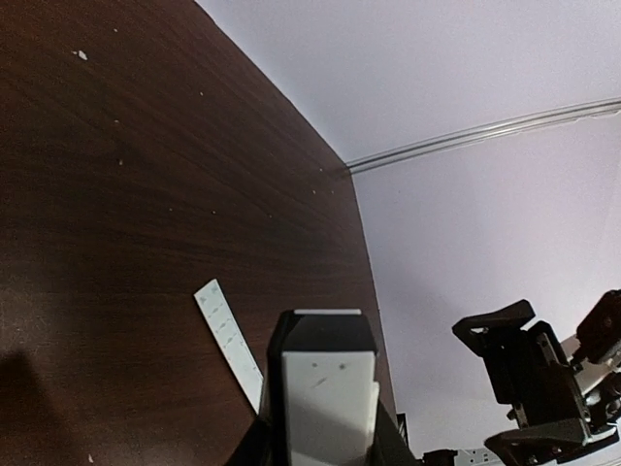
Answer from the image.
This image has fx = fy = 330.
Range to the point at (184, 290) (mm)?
213 millimeters, roughly.
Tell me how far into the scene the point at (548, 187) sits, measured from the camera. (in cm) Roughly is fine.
73 centimeters from the camera.
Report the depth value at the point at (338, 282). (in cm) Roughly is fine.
Roughly 54 centimeters from the viewpoint.
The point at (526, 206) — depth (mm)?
The point at (526, 206) sits about 748 millimeters away.
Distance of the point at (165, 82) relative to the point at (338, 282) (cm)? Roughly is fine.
Roughly 40 centimeters in a straight line.
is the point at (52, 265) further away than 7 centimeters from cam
yes
